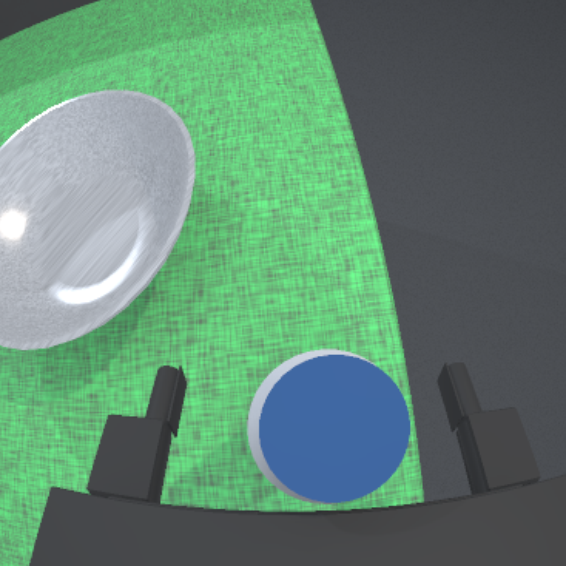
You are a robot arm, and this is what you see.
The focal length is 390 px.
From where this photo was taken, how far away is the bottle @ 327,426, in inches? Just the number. 2.8
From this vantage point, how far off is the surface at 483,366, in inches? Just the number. 38.0
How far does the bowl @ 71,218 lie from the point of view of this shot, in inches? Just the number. 8.7
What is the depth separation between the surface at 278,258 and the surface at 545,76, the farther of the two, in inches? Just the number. 45.6
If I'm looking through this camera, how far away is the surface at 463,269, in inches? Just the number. 42.1
